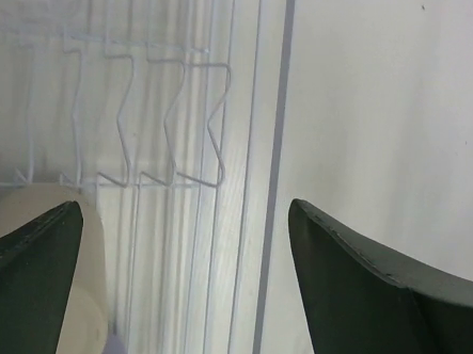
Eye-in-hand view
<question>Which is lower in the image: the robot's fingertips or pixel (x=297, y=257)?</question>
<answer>pixel (x=297, y=257)</answer>
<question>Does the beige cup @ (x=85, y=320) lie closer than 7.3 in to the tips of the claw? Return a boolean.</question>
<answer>true</answer>
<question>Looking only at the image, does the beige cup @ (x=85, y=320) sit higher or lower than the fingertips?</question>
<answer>lower</answer>
